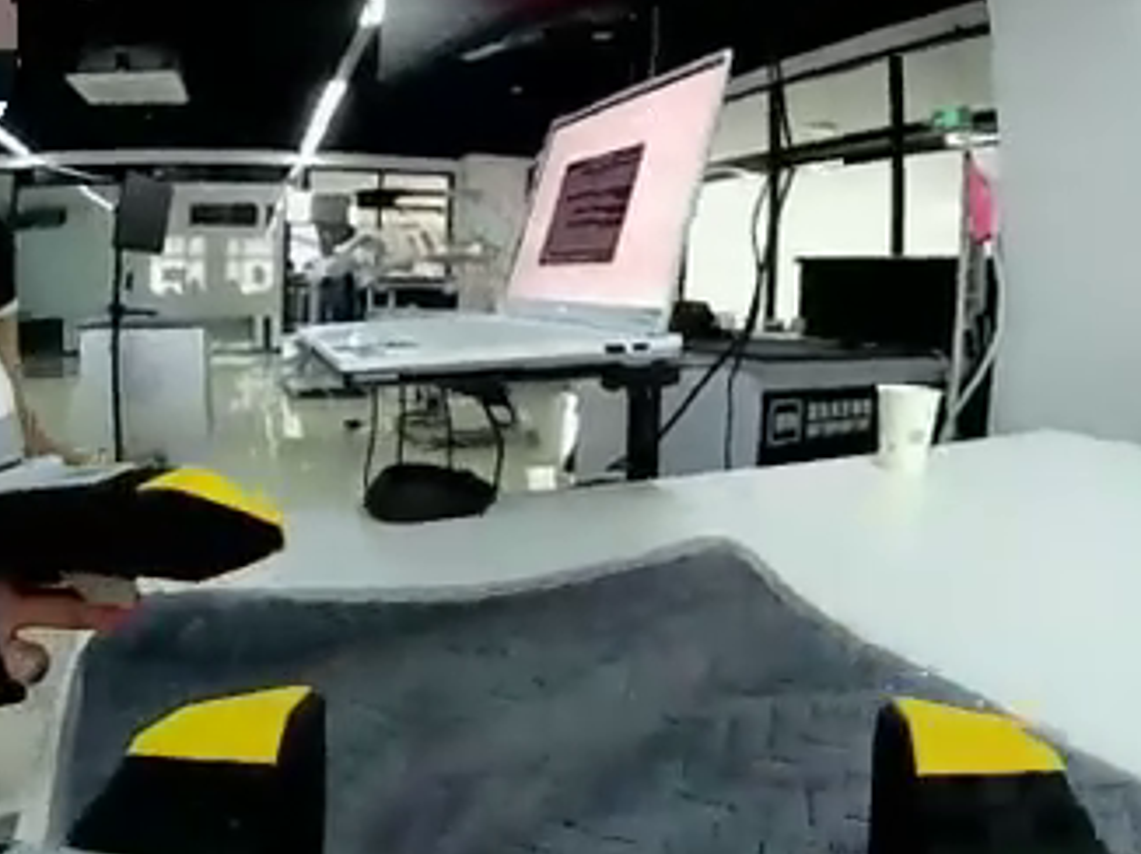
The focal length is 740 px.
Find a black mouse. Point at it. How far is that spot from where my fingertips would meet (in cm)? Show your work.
Where the fingertips would meet: pixel (638, 674), depth ≈ 12.8 cm
Black mouse: pixel (407, 491), depth ≈ 52.5 cm
Forward = object depth - fingertip depth = 52.5 - 12.8 = 39.7 cm
Right of the fingertips ≈ -13.5 cm
Down from the fingertips ≈ 3.1 cm
Distance = √(forward² + right² + down²) = √(39.7² + (-13.5)² + 3.1²) = 42.0 cm
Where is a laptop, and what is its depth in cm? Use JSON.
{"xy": [624, 162], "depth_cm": 67.4}
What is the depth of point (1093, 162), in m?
2.054
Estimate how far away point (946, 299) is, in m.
3.076
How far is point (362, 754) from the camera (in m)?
0.222
